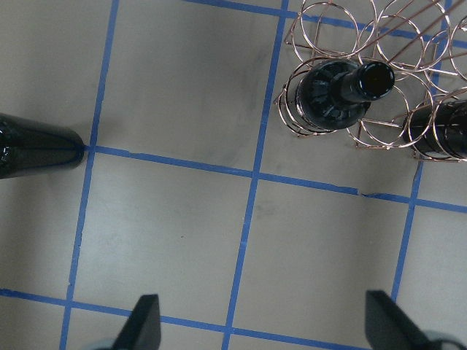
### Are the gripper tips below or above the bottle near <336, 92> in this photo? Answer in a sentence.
The gripper tips appear below the bottle near <336, 92> in the photo.

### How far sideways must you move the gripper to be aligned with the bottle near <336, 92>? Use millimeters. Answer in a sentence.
Lining my fingers up with the bottle near <336, 92> takes a sideways move of 79 millimeters right.

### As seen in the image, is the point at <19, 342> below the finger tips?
Yes.

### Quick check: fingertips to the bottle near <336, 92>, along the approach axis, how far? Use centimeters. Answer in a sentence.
Projected onto the approach axis, the distance from the fingertips to the bottle near <336, 92> comes to 15.6 centimeters.

